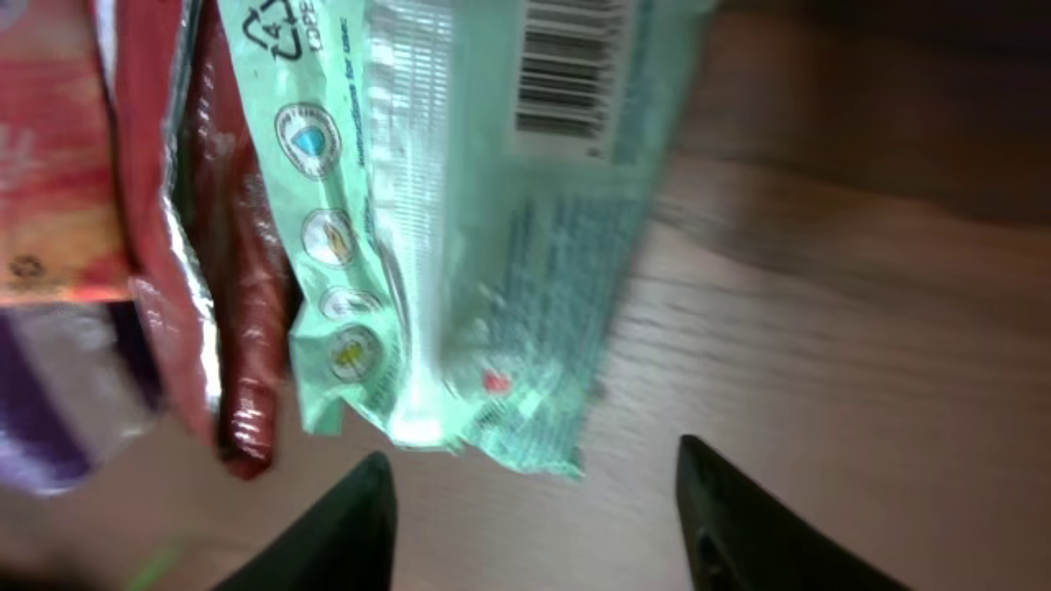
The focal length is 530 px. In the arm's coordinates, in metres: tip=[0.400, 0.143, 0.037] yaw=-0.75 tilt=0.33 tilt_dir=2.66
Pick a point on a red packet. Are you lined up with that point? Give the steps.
Red packet: pixel (63, 255)
Spot straight below the gripper: (546, 424)
Offset right in the image ≈ -0.097 m
Offset up in the image ≈ 0.030 m
Image right, in the arm's axes = (cos(yaw), sin(yaw)) = (cos(-0.75), sin(-0.75)) = (0.732, -0.682)
Image up, in the arm's axes = (-sin(yaw), cos(yaw)) = (0.682, 0.732)
Move = offset right × image right + offset up × image up = -0.097 × (0.732, -0.682) + 0.030 × (0.682, 0.732) = (-0.051, 0.088) m
New position = tip + move = (0.400, 0.143) + (-0.051, 0.088) = (0.349, 0.231) m
Distance to move = √((-0.051)² + 0.088²) = 0.102 m
Lined up (within 0.02 m)? 0.102 ≥ 0.02, so no
